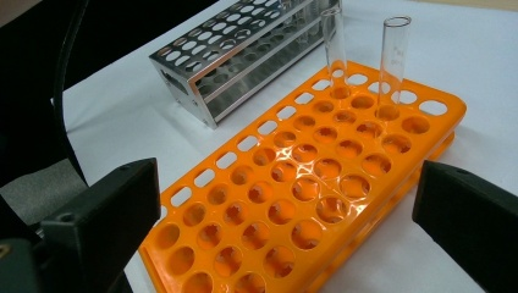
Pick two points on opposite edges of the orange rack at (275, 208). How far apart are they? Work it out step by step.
Actual span ~ 12.6 cm
Edges: (253, 123), (353, 251)
Span in the image = sqrt((353 - 253)**2 + (251 - 123)**2) = 162 px
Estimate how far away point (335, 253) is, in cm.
15.1
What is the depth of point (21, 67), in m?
0.952
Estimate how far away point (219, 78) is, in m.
0.303
